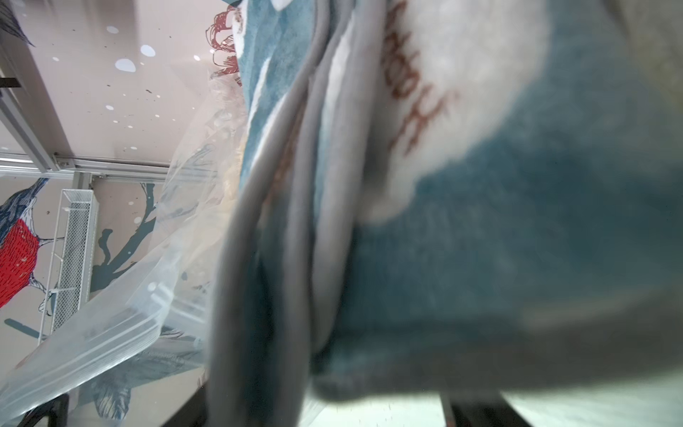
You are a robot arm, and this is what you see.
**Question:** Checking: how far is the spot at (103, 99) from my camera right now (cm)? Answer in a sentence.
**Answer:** Looking through the camera, the spot at (103, 99) is about 53.1 cm away.

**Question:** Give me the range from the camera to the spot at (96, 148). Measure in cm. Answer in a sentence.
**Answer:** The distance from the camera to the spot at (96, 148) is 64.4 cm.

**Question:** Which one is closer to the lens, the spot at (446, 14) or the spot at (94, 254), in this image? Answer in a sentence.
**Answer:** Comparing how far the spot at (446, 14) and the spot at (94, 254) are from the camera, the nearer is the spot at (446, 14).

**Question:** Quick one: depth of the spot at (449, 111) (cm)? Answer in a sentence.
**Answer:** From the lens, the spot at (449, 111) is about 5.9 cm away.

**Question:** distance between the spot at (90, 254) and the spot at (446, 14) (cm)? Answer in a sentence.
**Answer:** From the spot at (90, 254) to the spot at (446, 14) it is 83.7 cm.

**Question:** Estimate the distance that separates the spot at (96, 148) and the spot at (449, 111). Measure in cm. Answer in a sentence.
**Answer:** A straight line from the spot at (96, 148) to the spot at (449, 111) would be 91.5 cm long.

